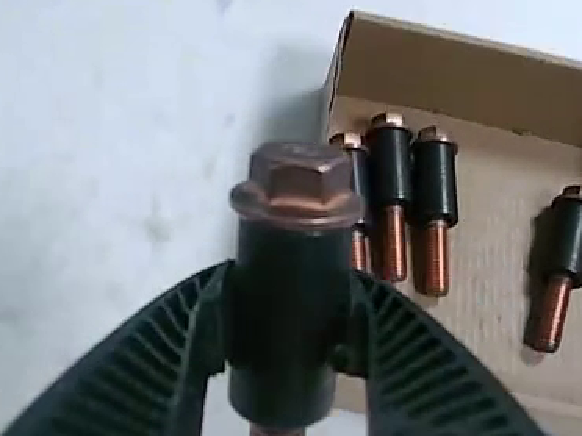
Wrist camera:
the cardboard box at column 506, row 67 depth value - 297 mm.
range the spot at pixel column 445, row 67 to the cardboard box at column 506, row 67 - 25 mm.
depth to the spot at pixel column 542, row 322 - 278 mm.
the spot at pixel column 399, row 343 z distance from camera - 110 mm.
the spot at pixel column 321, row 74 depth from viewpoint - 331 mm.
